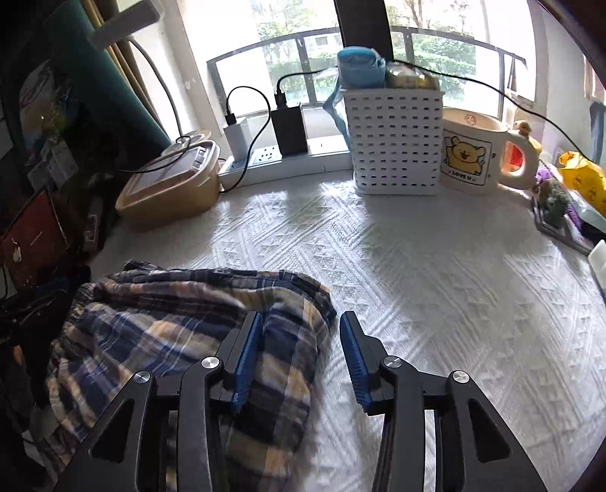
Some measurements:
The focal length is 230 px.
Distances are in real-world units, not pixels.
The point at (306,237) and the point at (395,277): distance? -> 88 millimeters.
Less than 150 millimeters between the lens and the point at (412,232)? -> No.
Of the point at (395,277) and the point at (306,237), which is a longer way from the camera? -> The point at (306,237).
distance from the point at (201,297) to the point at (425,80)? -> 247 millimeters.
